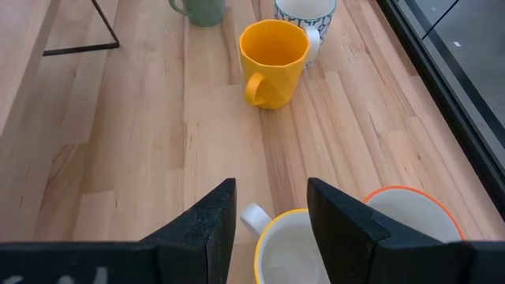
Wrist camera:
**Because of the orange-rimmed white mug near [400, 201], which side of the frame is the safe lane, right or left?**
Left

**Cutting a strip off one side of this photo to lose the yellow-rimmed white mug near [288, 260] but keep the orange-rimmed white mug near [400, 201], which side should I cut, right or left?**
Left

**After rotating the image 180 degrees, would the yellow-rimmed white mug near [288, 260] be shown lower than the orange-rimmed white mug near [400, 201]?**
No

